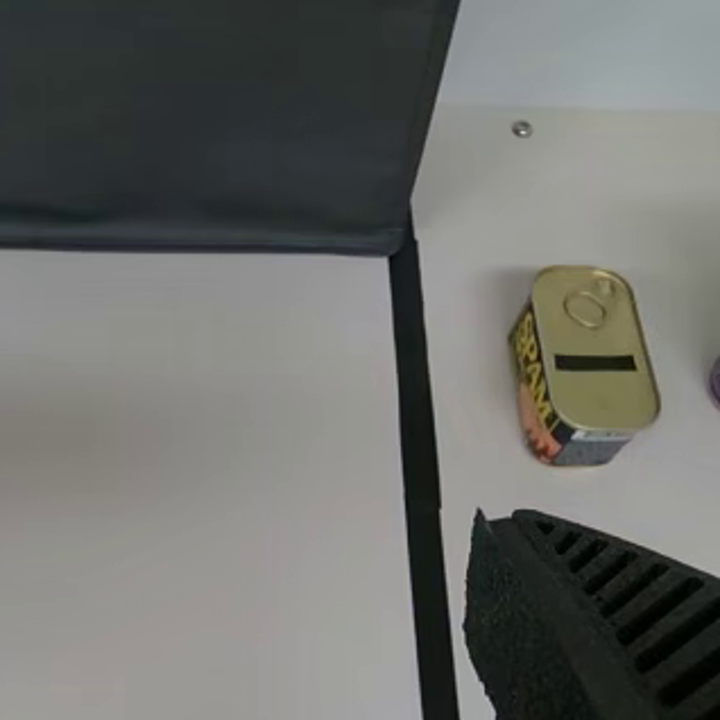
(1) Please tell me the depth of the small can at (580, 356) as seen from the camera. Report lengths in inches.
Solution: The z-distance from the camera to the small can at (580, 356) is 18.2 in.
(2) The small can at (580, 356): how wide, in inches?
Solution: In reality, the small can at (580, 356) is 2.6 in wide.
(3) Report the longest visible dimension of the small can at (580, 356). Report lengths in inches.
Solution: In the real world, the longest dimension of the small can at (580, 356) is about 4.3 in.
